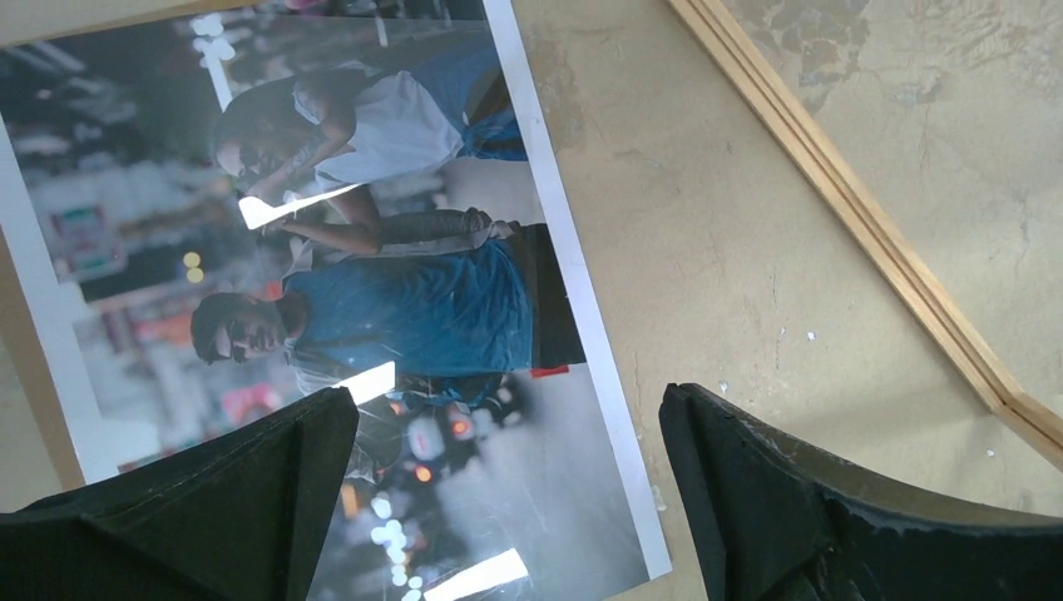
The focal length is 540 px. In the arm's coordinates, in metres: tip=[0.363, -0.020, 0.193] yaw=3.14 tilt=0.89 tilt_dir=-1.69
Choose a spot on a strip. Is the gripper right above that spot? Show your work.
Strip: at (947, 318)
Spot straight below the gripper: (484, 363)
Offset right in the image ~ 0.325 m
Offset up in the image ~ 0.029 m
Image right, in the arm's axes = (cos(yaw), sin(yaw)) = (cos(3.14), sin(3.14)) = (-1.000, 0.002)
Image up, in the arm's axes = (-sin(yaw), cos(yaw)) = (-0.002, -1.000)
Move = offset right * image right + offset up * image up = 0.325 * (-1.000, 0.002) + 0.029 * (-0.002, -1.000) = (-0.325, -0.028) m
New position = tip + move = (0.363, -0.020) + (-0.325, -0.028) = (0.038, -0.048) m
Length of the move = sqrt((-0.325)**2 + (-0.028)**2) = 0.326 m
Lined up (within 0.02 m)? 0.326 >= 0.02, so no
